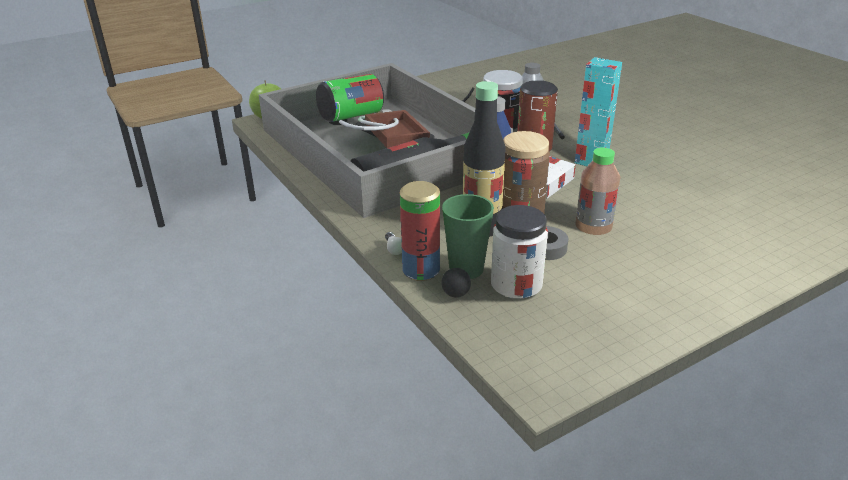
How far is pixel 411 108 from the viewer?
1.477 meters

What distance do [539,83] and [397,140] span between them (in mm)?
278

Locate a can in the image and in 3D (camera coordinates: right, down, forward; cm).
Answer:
(538, 108), at (20.1, -23.1, 125.3)

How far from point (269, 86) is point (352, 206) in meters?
0.413

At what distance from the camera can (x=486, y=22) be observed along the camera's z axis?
5.023 meters

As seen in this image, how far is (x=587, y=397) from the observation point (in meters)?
0.809

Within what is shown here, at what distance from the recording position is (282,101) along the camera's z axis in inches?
54.91

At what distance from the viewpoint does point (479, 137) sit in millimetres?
1003

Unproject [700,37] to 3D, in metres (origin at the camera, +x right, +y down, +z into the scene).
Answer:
(0.718, -0.526, 1.853)

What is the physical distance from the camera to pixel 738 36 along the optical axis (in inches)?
73.08

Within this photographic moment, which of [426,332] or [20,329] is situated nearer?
[426,332]

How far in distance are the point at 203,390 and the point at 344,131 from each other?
3.511ft

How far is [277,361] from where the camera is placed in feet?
7.178

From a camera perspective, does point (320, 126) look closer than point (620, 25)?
Yes

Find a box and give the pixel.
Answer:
(597,108)

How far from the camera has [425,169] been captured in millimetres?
1160

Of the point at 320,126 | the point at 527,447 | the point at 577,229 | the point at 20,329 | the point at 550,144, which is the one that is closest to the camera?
the point at 577,229

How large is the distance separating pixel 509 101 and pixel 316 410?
110.3 centimetres

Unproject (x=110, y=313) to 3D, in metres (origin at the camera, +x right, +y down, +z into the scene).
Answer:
(-1.050, 0.246, 2.391)
